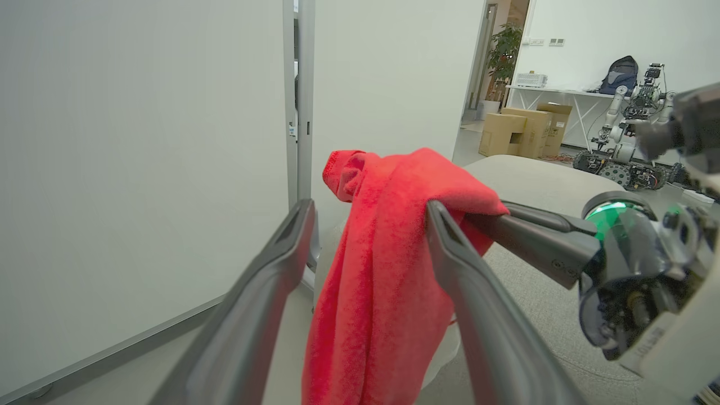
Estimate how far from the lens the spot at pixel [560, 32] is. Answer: 2.898 meters
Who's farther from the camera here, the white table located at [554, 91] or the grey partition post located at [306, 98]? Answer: The white table
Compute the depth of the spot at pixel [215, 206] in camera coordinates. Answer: 0.619 meters
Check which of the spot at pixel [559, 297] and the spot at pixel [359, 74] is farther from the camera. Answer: The spot at pixel [359, 74]
